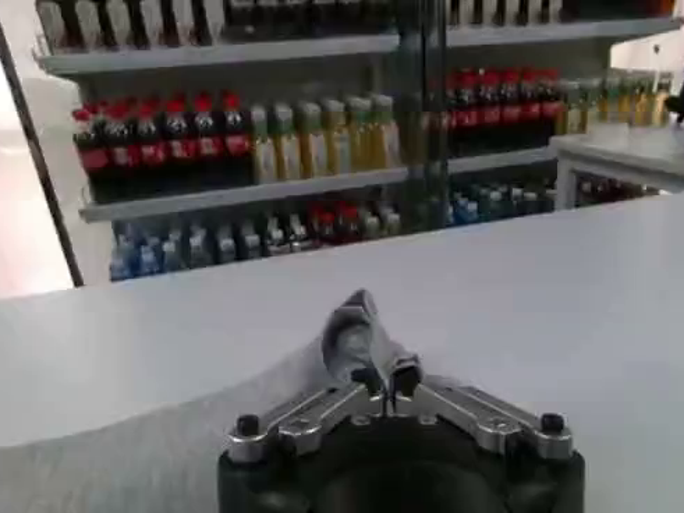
[INFO] range to the spot at column 314, row 96: 1.6 m.
[INFO] the spot at column 282, row 81 distance from the spot at column 560, row 378: 1.4 m.
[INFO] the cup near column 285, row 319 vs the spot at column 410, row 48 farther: Not in view.
[INFO] the cloth near column 120, row 455 z distance from camera: 0.3 m.
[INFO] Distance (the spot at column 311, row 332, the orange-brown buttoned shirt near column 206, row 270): Can't see any orange-brown buttoned shirt.
